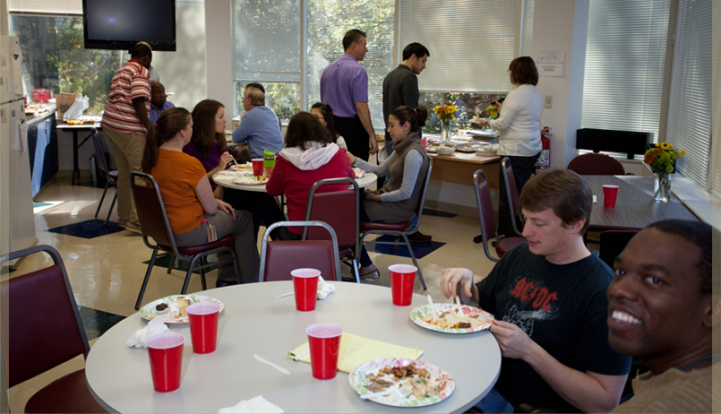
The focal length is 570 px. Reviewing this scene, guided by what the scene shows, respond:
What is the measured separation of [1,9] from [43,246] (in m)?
2.34

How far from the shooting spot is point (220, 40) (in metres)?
7.59

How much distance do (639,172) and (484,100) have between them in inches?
67.0

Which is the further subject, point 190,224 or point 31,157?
point 31,157

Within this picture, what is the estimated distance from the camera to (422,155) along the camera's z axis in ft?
12.4

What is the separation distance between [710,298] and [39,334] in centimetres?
171

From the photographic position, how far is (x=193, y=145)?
3877 mm

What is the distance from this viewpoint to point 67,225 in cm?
534

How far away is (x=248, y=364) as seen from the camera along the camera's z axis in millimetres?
1339

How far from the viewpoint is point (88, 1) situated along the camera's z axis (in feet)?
20.7

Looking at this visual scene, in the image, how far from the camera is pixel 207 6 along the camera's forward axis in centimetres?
748

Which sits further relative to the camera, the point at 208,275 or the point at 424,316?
the point at 208,275

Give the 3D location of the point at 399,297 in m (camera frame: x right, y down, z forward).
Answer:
(0.12, 0.27, 1.71)

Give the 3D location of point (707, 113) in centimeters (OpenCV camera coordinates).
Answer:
(248, -67, 406)

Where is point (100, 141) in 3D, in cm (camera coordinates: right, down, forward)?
(-284, -72, 621)

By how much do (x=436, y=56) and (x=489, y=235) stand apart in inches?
139

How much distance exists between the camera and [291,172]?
325 cm

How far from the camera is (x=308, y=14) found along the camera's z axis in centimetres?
722

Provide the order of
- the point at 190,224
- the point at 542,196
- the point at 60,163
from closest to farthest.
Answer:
the point at 542,196 → the point at 190,224 → the point at 60,163

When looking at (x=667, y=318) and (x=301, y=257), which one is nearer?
(x=667, y=318)

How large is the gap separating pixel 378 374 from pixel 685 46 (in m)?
4.69

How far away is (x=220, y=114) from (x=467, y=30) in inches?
126

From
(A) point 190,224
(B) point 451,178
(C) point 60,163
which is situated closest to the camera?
(A) point 190,224
